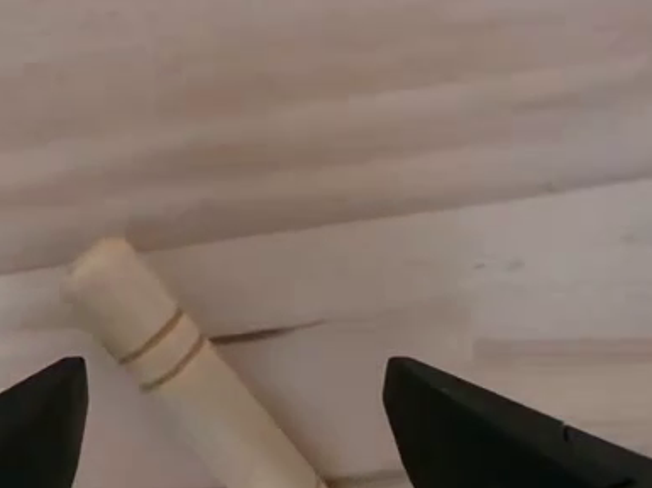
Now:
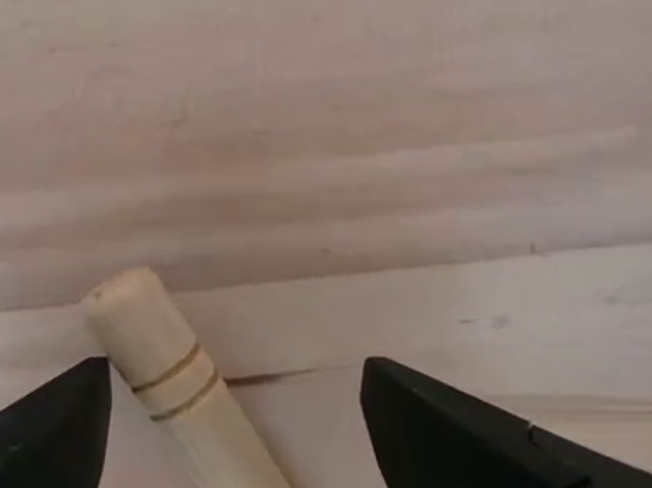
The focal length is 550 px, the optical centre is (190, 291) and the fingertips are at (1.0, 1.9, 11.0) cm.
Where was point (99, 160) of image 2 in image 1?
[89, 112]
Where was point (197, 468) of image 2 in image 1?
[191, 433]
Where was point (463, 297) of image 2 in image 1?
[472, 241]
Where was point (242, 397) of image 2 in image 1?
[239, 357]
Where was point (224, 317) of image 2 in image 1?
[222, 272]
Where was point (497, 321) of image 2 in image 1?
[509, 264]
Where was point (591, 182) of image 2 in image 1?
[602, 115]
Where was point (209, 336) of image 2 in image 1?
[205, 293]
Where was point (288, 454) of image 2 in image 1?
[296, 410]
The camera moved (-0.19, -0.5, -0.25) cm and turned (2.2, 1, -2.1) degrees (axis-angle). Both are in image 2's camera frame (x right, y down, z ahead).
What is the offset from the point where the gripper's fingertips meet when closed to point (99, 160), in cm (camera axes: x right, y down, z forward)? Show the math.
Match in image 1: (89, 112)
Lens distortion: small
Without the rotation = (89, 112) rotated by (-2.2, -1, 2.1) degrees = (86, 131)
Parallax in y = 131 - 160 = -29 px
Pixels from centre = 131 - 291 = -160 px
Depth = (focal length × move down - pixels from centre × move ahead) / parallax = (550 × (-0.5) - (-160) × (-0.25)) / (-29) = (-275 - 40) / (-29) = -315 / (-29) = 10.9 cm
Right of the camera = (x - centre x) × depth / focal length = (99 - 190) × 10.9 / 550 = -1.8 cm
Down from the camera = (y - centre y) × depth / focal length = (160 - 291) × 10.9 / 550 = -2.6 cm
From the fingertips = (right, down, depth) - fingertips = (-1.8, -2.6, 10.9) - (1.0, 1.9, 11.0) = (-2.8, -4.5, -0.1) cm
Between the fingers? no
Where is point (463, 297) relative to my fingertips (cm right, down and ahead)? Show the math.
Match in image 1: (472, 241)
Lens distortion: small
Without the rotation = (472, 241) rotated by (-2.2, -1, 2.1) degrees = (461, 273)
Parallax in y = 273 - 297 = -24 px
Pixels from centre = 273 - 291 = -18 px
Depth = (focal length × move down - pixels from centre × move ahead) / parallax = (550 × (-0.5) - (-18) × (-0.25)) / (-24) = (-275 - 4.5) / (-24) = -279.5 / (-24) = 11.6 cm
Right of the camera = (x - centre x) × depth / focal length = (463 - 190) × 11.6 / 550 = 5.8 cm
Down from the camera = (y - centre y) × depth / focal length = (297 - 291) × 11.6 / 550 = 0.1 cm
From the fingertips = (right, down, depth) - fingertips = (5.8, 0.1, 11.6) - (1.0, 1.9, 11.0) = (4.8, -1.8, 0.6) cm
Between the fingers? maybe
